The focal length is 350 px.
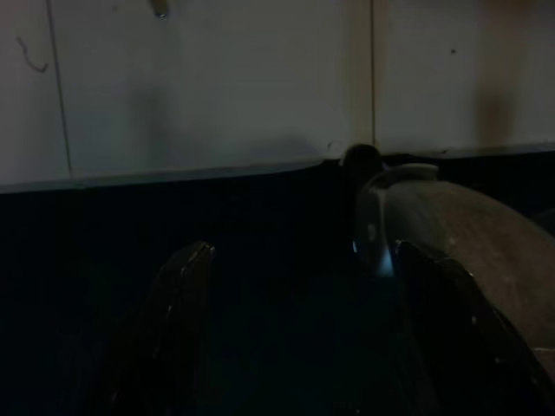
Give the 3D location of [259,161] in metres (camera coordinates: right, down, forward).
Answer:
(-0.033, -0.074, 0.567)

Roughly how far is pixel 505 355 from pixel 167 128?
56.7 cm

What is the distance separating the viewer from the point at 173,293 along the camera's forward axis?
79mm

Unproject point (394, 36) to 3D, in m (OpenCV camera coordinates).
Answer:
(0.177, -0.267, 0.551)

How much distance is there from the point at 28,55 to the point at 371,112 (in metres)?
0.558

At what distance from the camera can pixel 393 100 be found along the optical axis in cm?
56.0

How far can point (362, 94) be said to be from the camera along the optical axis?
0.559 metres

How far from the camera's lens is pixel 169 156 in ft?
1.872

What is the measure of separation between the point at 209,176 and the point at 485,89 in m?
0.458

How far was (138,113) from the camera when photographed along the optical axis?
1.851ft

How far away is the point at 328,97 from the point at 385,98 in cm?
9.1

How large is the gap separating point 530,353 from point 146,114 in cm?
58.7

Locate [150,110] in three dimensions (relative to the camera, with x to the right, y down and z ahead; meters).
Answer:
(-0.207, -0.155, 0.563)

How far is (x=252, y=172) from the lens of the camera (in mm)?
571

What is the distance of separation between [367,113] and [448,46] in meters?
0.162

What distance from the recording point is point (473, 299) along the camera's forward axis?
76 mm

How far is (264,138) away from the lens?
563mm

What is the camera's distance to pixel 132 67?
55.6cm
